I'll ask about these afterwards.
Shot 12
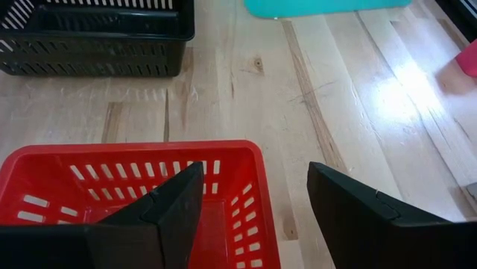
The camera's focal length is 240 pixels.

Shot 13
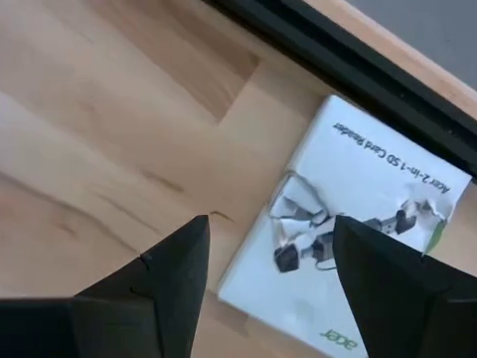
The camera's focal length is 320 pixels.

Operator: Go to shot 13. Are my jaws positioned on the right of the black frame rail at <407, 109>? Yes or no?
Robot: no
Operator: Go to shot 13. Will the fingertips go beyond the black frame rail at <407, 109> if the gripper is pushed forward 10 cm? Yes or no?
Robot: yes
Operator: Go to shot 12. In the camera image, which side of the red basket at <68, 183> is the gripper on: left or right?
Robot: right
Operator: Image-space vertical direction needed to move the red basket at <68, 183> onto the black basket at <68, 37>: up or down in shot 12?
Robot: up
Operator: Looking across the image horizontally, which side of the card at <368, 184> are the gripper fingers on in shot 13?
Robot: left
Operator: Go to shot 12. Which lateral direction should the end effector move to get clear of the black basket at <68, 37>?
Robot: right
